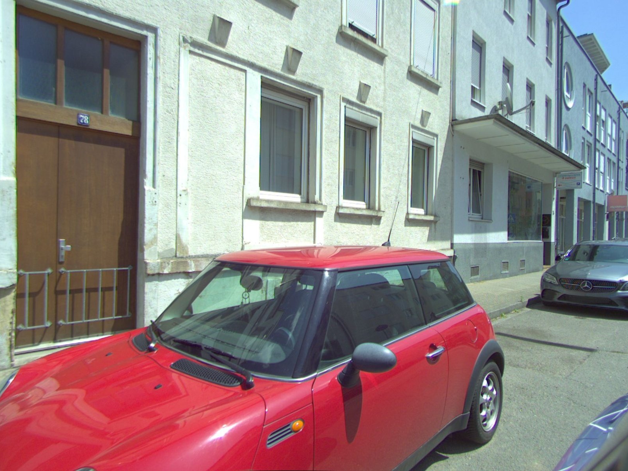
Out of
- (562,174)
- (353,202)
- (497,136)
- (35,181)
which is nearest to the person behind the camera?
(35,181)

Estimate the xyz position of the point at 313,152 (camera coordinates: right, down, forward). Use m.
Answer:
(-0.03, -1.39, 6.82)

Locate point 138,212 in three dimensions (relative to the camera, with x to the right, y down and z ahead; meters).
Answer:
(-2.18, -0.27, 4.71)

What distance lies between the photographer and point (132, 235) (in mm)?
4726

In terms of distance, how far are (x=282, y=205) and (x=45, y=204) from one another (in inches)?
126

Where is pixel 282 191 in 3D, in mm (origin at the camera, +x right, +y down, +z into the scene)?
(-572, -755, 6968)

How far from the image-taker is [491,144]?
12.1 meters

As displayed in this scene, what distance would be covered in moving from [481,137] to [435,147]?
2503 mm

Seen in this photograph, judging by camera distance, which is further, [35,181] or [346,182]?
[346,182]

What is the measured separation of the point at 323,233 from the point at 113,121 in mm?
3718

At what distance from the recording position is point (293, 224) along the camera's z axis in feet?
21.1

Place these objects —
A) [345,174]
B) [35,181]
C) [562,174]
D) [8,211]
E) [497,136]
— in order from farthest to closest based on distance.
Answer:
[562,174]
[497,136]
[345,174]
[35,181]
[8,211]

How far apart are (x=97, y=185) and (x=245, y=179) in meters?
2.04

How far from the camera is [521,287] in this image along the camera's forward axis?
1054cm

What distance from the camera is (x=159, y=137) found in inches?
186

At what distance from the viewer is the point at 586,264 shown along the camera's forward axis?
849cm

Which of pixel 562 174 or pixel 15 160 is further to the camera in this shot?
pixel 562 174

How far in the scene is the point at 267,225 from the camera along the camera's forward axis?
6043mm

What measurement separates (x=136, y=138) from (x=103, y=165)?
52cm

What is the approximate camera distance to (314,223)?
22.2ft

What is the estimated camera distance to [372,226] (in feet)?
26.2

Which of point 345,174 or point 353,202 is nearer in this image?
point 353,202

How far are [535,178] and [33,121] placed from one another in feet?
61.1
